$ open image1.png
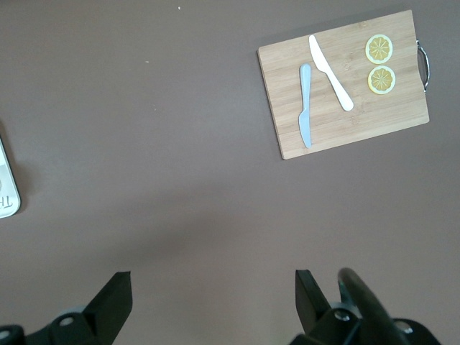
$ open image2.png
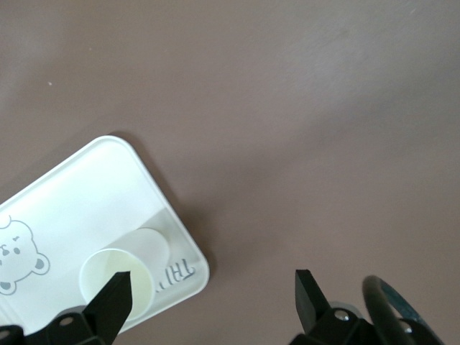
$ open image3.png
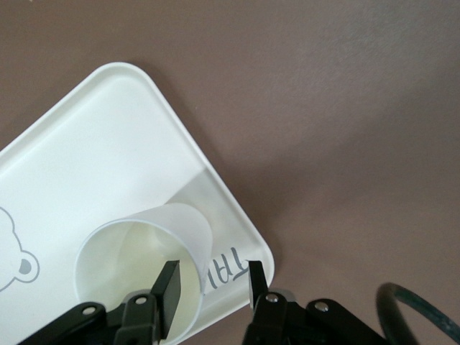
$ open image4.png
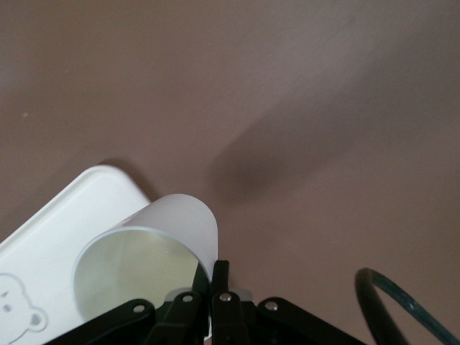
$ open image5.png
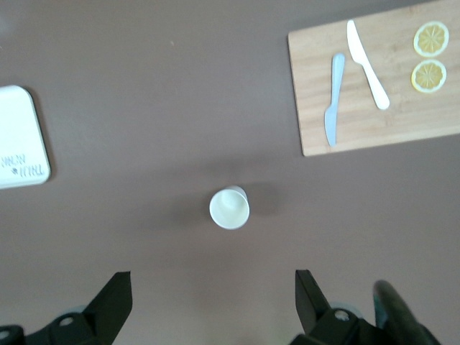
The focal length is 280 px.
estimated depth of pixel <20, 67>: 0.607 m
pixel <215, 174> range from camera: 0.606 m
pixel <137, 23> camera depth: 0.564 m
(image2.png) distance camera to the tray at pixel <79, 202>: 0.338 m
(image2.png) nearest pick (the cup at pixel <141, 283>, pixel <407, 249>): The cup at pixel <141, 283>
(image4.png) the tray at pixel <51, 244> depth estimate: 0.298 m
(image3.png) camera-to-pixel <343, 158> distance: 0.214 m
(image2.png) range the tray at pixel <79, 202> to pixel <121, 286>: 0.242 m
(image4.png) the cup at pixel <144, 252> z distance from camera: 0.200 m
